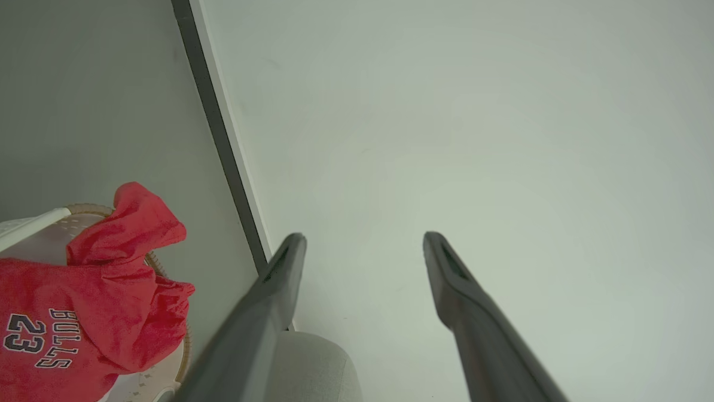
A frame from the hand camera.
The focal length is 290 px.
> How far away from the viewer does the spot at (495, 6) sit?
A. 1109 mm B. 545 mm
B
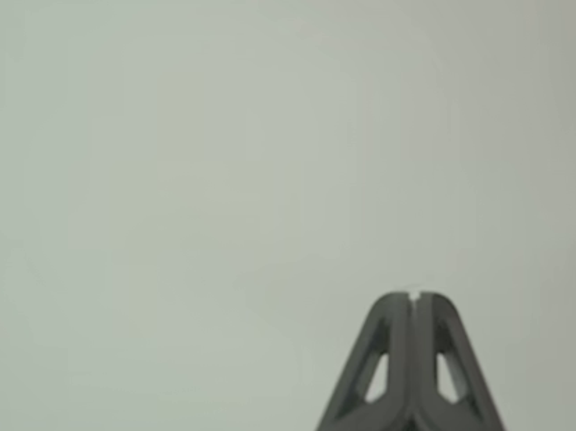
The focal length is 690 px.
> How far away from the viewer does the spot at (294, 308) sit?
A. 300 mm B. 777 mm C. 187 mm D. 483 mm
B
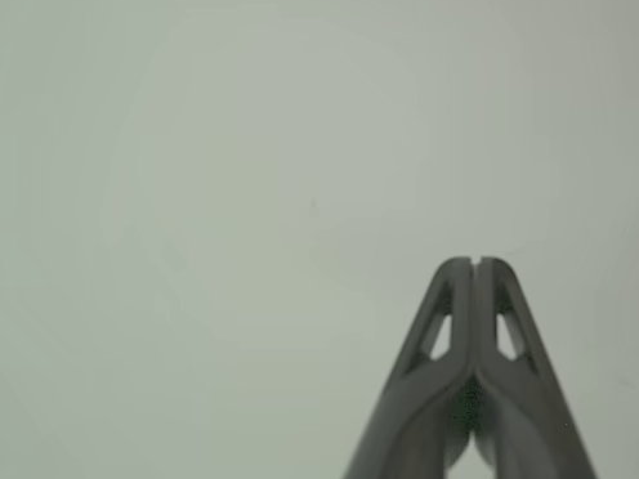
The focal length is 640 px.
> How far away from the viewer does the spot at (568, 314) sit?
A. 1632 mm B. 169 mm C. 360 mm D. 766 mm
D
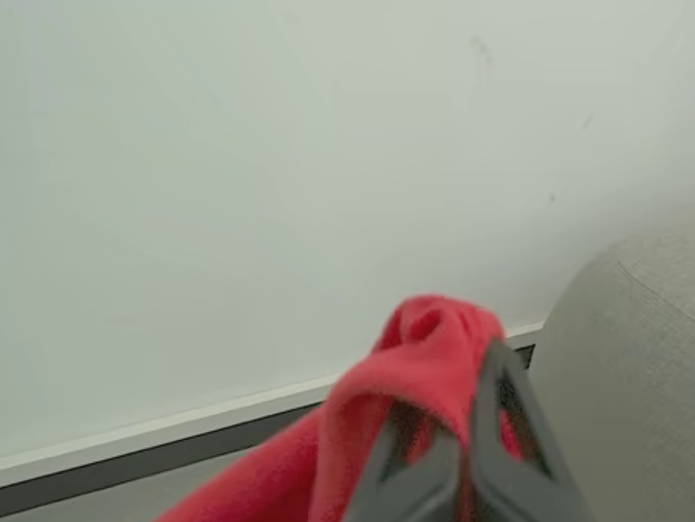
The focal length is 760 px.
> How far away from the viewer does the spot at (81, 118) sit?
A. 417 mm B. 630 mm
B
